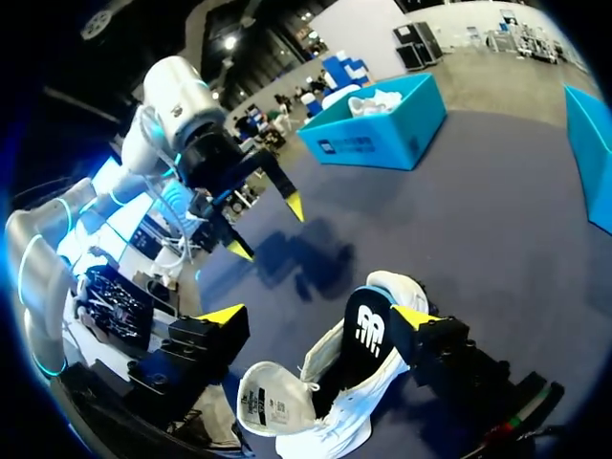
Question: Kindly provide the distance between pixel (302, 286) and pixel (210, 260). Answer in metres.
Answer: Close to 0.554 metres.

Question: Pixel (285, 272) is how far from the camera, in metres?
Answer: Somewhere near 0.433 metres.

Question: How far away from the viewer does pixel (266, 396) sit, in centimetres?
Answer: Close to 12.4 centimetres.

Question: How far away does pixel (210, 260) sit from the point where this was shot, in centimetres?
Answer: Depth: 74.3 centimetres.

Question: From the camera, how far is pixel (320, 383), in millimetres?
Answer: Looks like 166 millimetres.

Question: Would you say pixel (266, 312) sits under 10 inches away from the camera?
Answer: no

